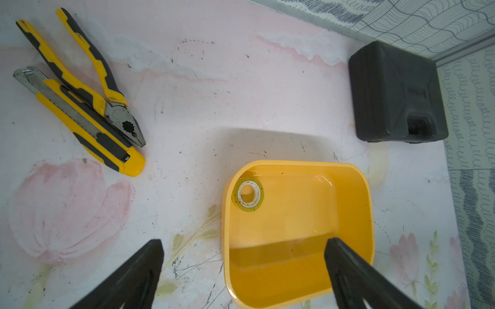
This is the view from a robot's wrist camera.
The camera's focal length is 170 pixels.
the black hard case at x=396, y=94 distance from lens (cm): 34.7
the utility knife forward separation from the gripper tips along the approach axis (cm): 13.1
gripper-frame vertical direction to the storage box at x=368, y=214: down
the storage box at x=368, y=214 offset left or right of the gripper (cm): right 20.0
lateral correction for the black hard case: right
